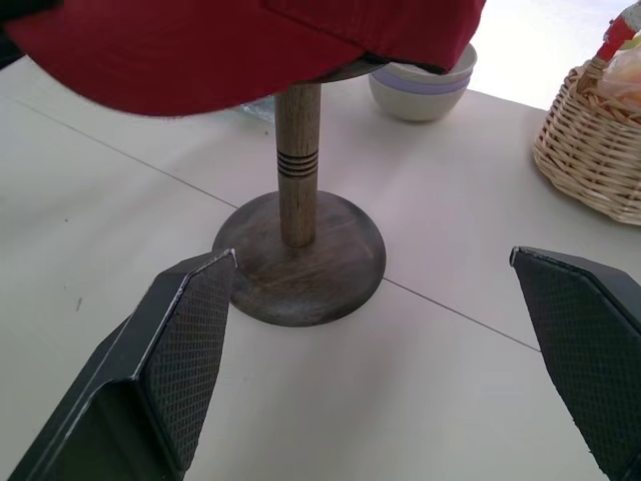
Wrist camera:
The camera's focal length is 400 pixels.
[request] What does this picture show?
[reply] A red cap rests on a dark wooden stand on a white surface, with a bowl and a wicker basket behind it and two black gripper fingers in the foreground.
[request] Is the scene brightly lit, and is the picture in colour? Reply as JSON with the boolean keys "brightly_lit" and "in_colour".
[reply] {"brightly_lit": true, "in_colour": true}
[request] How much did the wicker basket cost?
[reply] Can't tell from the photo.
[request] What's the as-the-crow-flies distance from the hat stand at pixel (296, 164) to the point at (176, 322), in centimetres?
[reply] 22.3 cm
